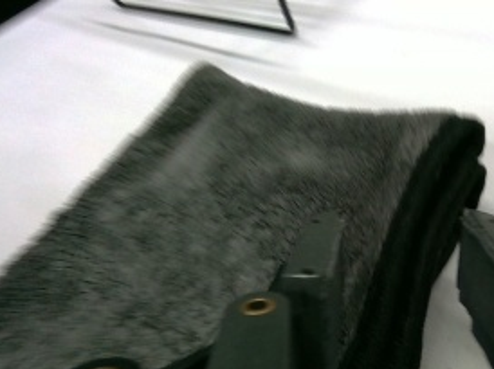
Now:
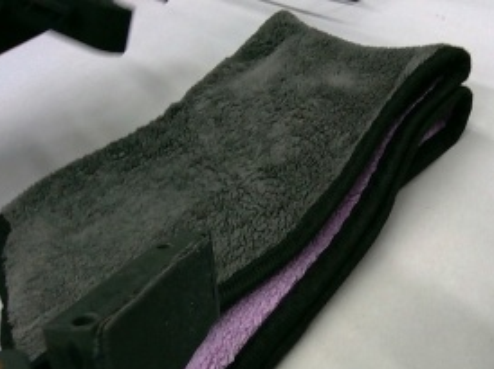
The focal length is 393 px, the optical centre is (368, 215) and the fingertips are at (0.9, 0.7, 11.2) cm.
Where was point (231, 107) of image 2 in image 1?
[157, 218]
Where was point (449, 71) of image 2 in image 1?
[462, 150]
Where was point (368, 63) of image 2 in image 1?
[337, 133]
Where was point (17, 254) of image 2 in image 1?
out of view
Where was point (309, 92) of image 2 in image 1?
[266, 184]
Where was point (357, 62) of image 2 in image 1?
[320, 131]
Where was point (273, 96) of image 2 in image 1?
[216, 195]
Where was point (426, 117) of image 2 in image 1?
[443, 222]
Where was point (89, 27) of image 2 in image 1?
out of view
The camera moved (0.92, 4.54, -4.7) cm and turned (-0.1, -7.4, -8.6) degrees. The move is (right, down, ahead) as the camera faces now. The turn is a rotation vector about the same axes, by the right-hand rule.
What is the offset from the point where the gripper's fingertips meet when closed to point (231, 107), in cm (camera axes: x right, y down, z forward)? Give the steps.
Match in image 1: (157, 218)
Lens distortion: small
With the camera's turn undone = (157, 218) rotated by (0.1, 7.4, 8.6) degrees = (220, 191)
Disparity in y = 191 - 107 = 84 px
Pixels from centre = 191 - 215 = -24 px
Depth = (focal length * move down - pixels from centre * move ahead) / disparity = (393 * 4.54 - (-24) * (-4.7)) / 84 = (1784.22 - 112.8) / 84 = 1671.42 / 84 = 19.9 cm
Right of the camera = (x - centre x) * depth / focal length = (231 - 368) * 19.9 / 393 = -6.9 cm
Down from the camera = (y - centre y) * depth / focal length = (107 - 215) * 19.9 / 393 = -5.5 cm
From the fingertips = (right, down, depth) - fingertips = (-6.9, -5.5, 19.9) - (0.9, 0.7, 11.2) = (-7.8, -6.2, 8.7) cm
Between the fingers? no
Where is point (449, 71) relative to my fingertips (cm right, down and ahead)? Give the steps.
Match in image 1: (462, 150)
Lens distortion: small
With the camera's turn undone = (462, 150) rotated by (0.1, 7.4, 8.6) degrees = (527, 166)
Disparity in y = 166 - 71 = 95 px
Pixels from centre = 166 - 215 = -49 px
Depth = (focal length * move down - pixels from centre * move ahead) / disparity = (393 * 4.54 - (-49) * (-4.7)) / 95 = (1784.22 - 230.3) / 95 = 1553.92 / 95 = 16.4 cm
Right of the camera = (x - centre x) * depth / focal length = (449 - 368) * 16.4 / 393 = 3.4 cm
Down from the camera = (y - centre y) * depth / focal length = (71 - 215) * 16.4 / 393 = -6.0 cm
From the fingertips = (right, down, depth) - fingertips = (3.4, -6.0, 16.4) - (0.9, 0.7, 11.2) = (2.5, -6.7, 5.2) cm
Between the fingers? no
